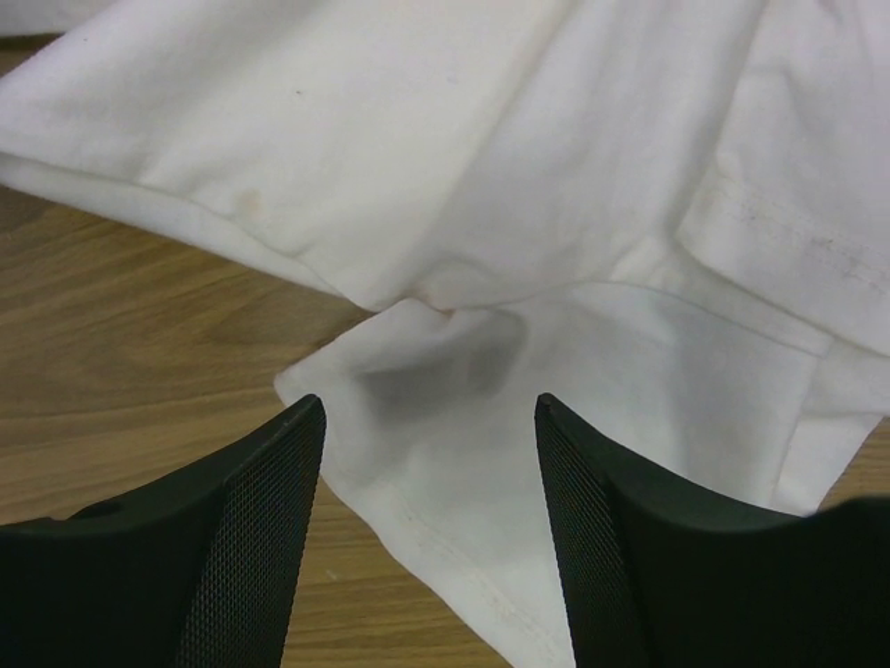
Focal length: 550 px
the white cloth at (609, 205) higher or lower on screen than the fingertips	Higher.
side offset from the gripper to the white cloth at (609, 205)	Right by 6 centimetres.
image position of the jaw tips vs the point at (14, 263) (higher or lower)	Lower.
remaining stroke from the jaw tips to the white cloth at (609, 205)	6 centimetres.
